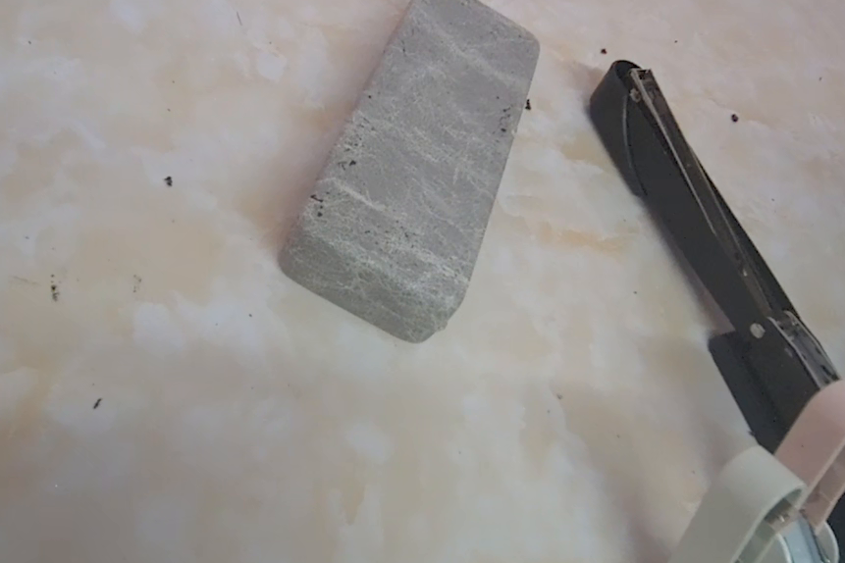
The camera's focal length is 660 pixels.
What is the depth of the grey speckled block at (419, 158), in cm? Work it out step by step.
Real span ≈ 6.4 cm
Endpoints: (347, 122), (495, 196)
Apparent span = √((495 - 347)² + (196 - 122)²) = 165 px
Distance from the camera = focal length × real span / apparent span = 660 × 6.4 / 165 = 25.6 cm
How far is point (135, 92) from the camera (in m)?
0.272
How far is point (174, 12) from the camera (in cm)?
30.0
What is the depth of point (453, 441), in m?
0.242
